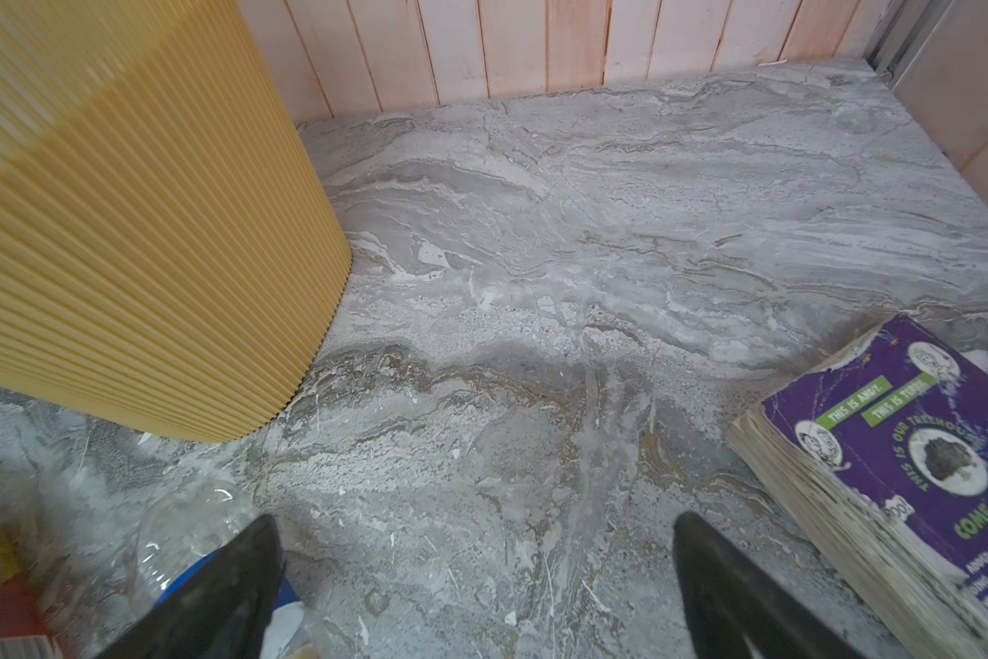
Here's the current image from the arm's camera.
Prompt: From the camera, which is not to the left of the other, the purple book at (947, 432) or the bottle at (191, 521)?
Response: the purple book

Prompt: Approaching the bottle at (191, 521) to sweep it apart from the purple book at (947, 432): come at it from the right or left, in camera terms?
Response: right

